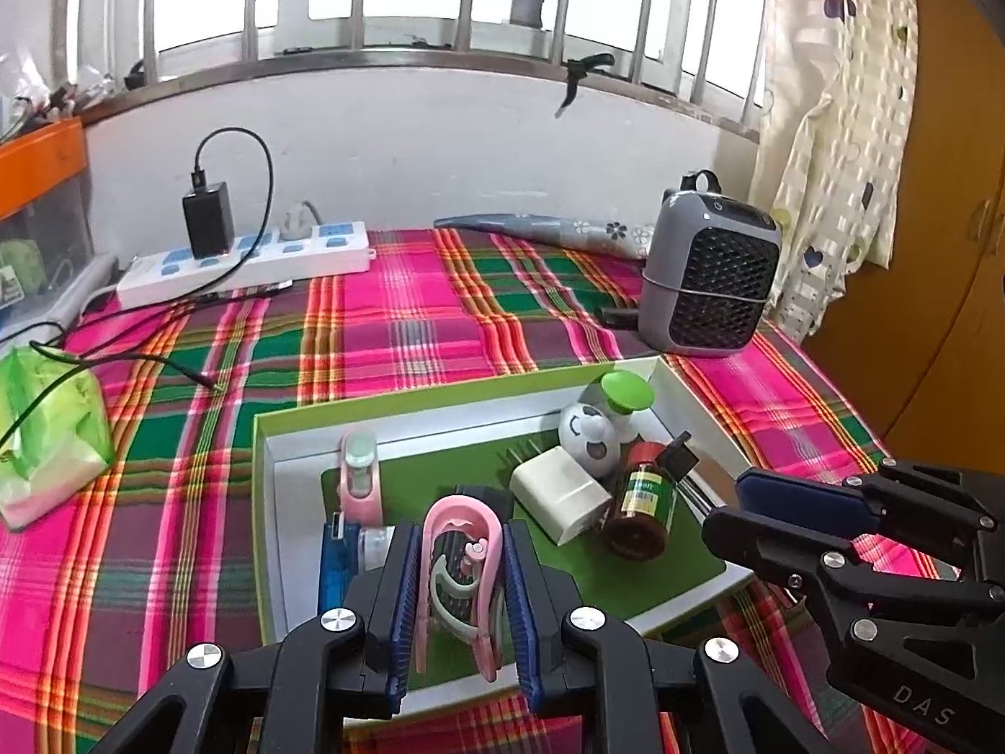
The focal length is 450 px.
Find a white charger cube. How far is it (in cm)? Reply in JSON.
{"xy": [558, 496], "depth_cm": 19.6}
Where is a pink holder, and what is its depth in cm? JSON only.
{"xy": [357, 481], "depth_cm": 19.5}
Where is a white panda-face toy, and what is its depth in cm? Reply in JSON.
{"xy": [588, 434], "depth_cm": 22.4}
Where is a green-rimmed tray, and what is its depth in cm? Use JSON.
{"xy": [285, 420], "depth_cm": 20.6}
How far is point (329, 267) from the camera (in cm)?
37.2
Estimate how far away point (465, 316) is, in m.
0.33
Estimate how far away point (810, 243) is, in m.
0.63
